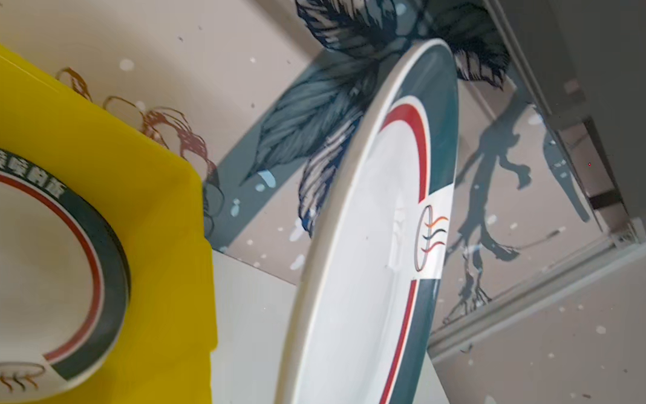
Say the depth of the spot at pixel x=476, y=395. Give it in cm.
82.4 cm
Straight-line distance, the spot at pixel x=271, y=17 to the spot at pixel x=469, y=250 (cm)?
50.5 cm
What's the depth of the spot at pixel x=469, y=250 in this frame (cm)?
70.5 cm
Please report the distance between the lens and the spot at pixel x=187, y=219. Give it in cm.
31.9 cm
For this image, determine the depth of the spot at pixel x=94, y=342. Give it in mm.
252 mm
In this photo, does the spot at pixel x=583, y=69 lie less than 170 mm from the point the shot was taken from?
no
